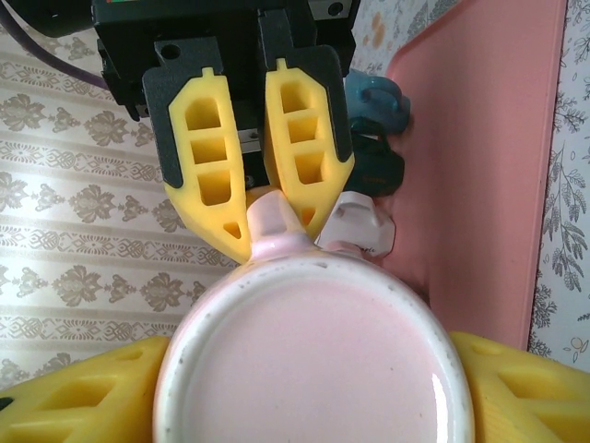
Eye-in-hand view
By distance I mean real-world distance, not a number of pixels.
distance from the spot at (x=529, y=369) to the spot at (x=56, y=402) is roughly 92 mm
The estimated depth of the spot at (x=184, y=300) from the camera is 646 mm.
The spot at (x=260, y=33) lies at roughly 119 mm from the camera.
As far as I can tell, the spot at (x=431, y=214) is 404 mm from the camera.
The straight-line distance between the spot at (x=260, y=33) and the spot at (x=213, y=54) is 18 mm.
